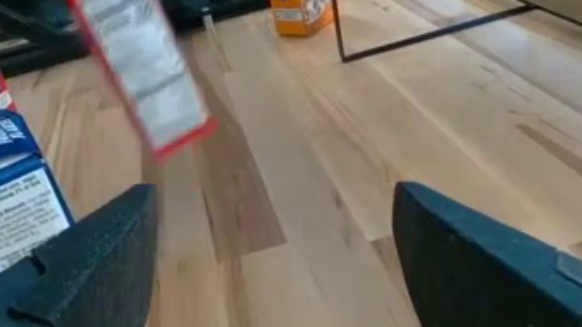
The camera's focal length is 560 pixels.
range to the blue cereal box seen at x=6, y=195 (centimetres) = 23
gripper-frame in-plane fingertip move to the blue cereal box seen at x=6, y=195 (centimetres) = left: 10, then down: 6
